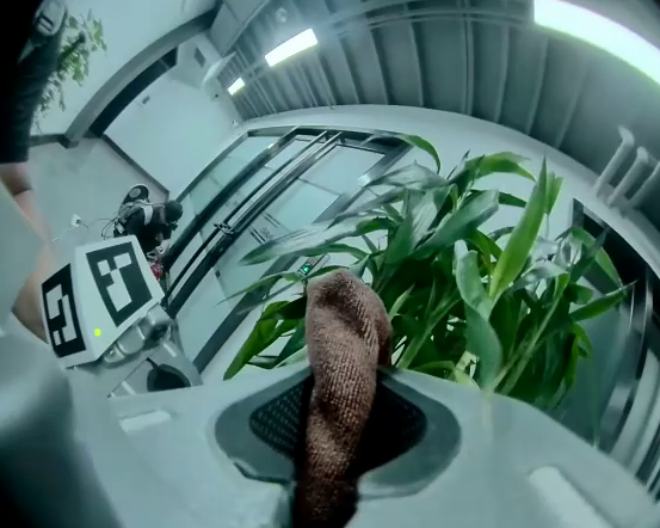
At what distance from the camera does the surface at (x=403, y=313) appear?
9.9 inches

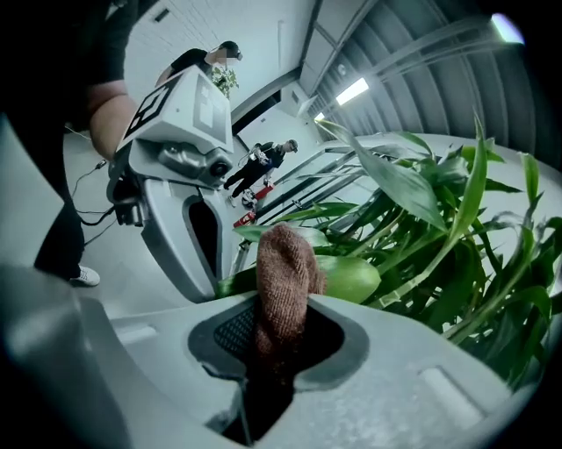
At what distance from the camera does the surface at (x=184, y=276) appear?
2.9 inches

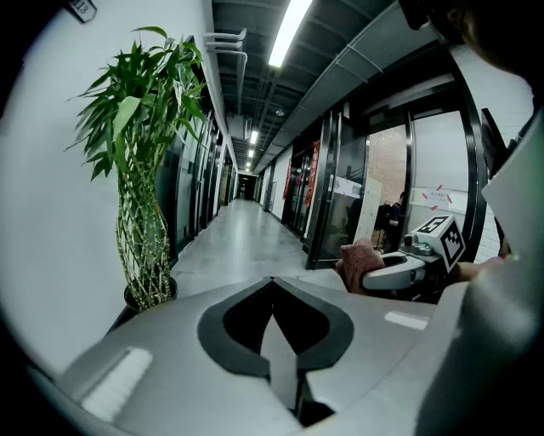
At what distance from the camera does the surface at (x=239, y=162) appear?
197.7 inches

